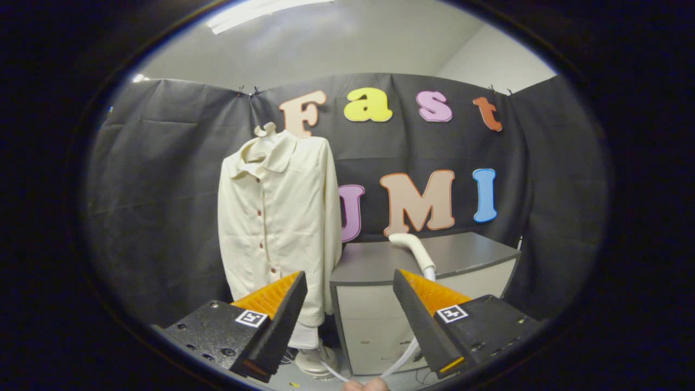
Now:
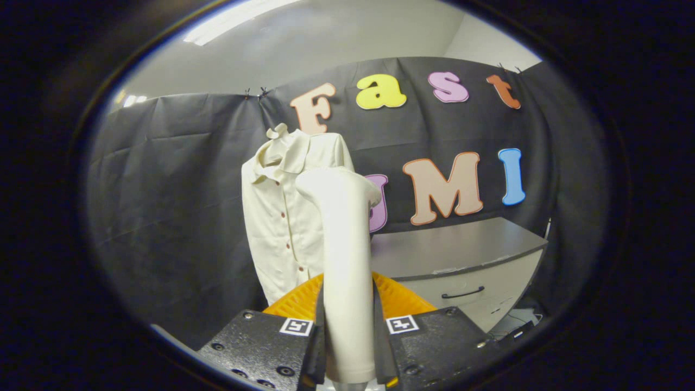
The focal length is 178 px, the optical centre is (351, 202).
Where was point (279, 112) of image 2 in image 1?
[267, 114]
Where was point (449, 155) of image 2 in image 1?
[425, 172]
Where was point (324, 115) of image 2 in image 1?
[311, 122]
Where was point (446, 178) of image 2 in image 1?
[421, 193]
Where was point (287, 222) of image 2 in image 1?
[263, 221]
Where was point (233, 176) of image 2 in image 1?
[212, 170]
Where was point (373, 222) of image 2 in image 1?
[346, 232]
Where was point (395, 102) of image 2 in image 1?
[381, 117]
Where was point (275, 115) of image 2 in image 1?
[262, 116]
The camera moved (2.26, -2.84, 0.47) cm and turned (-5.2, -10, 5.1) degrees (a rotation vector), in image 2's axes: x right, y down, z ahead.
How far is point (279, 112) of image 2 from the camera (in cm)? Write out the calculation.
In image 1: (267, 114)
Lens distortion: too large to triangulate
Depth by eye ≈ 81.4 cm
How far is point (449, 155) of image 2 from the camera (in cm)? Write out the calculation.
In image 1: (425, 172)
Lens distortion: too large to triangulate
Depth by eye ≈ 66.8 cm
